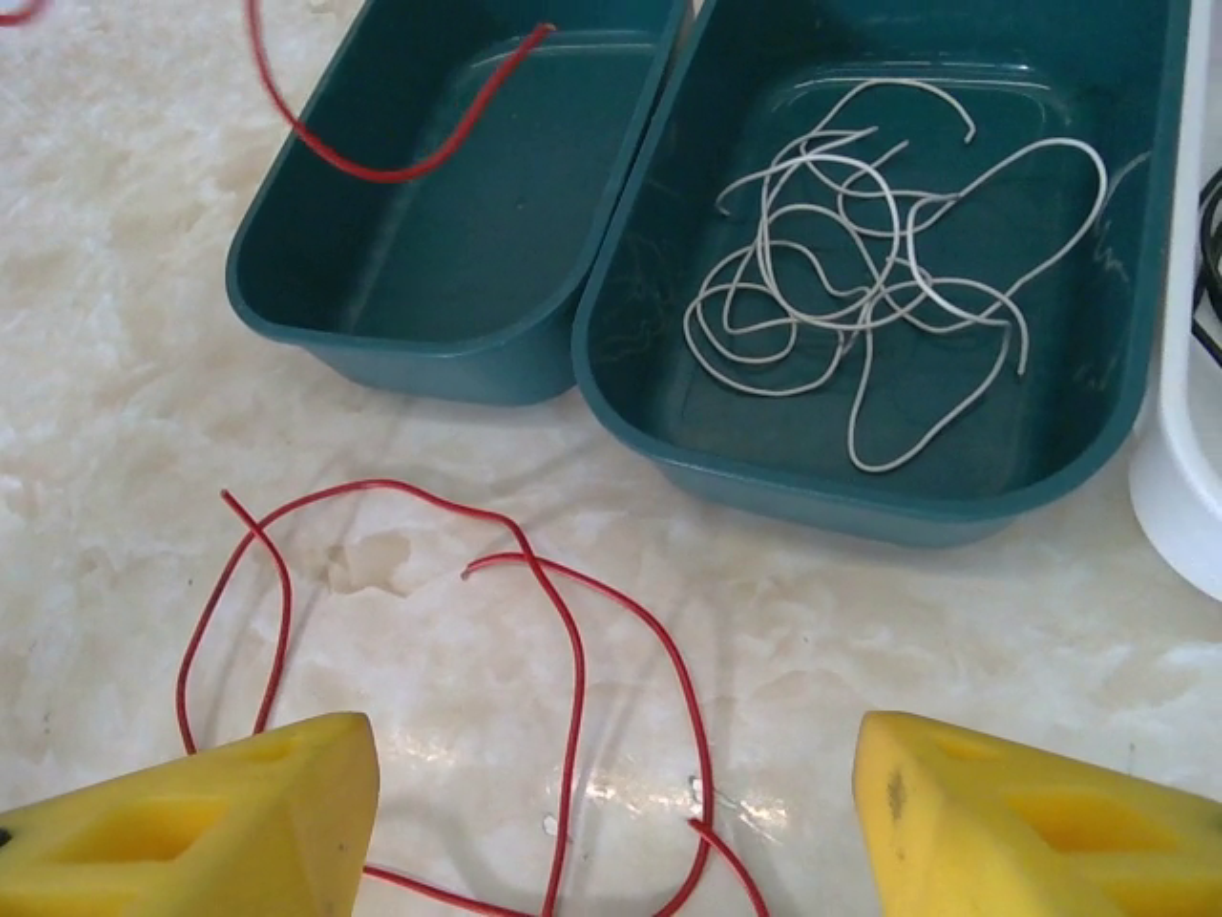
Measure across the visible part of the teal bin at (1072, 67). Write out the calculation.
Real size ≈ 16.4 cm
Edges: (610, 231), (1162, 283)
Size in the image = √((1162 - 610)² + (283 - 231)²) = 554 px
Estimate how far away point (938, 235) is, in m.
0.298
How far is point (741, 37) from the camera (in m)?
0.316
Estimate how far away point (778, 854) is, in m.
0.228
